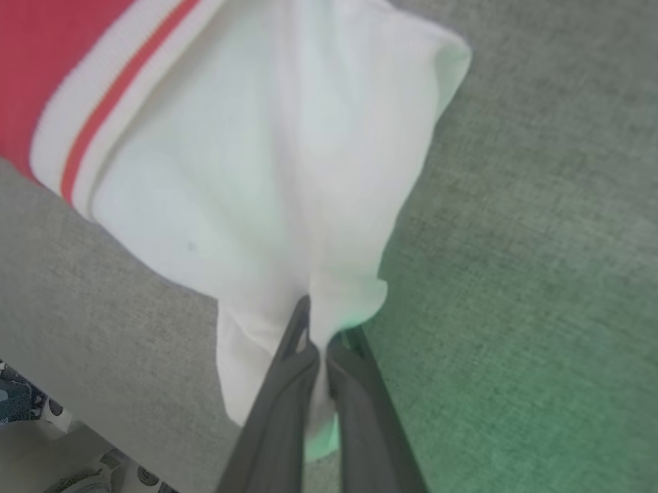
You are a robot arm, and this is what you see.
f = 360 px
Input: what depth is pixel (x=509, y=409) at
Output: 9.7 cm.
Input: is pixel (x=170, y=333) behind pixel (x=519, y=232) depth-wise
Write 1 for yes and 0 for no.
Output: 1
Input: Tell me how far into the scene pixel (x=606, y=20) sits, measured from the camera.
Output: 8.2 cm.
Input: nearer the camera? pixel (x=650, y=83) or pixel (x=51, y=248)
Output: Pixel (x=650, y=83).
Input: In this picture, how far from the camera is pixel (x=621, y=466)?
Output: 9.2 cm.
Input: Roughly how far is pixel (x=606, y=20) from pixel (x=621, y=466) in the actual scene?
Output: 10.9 cm.
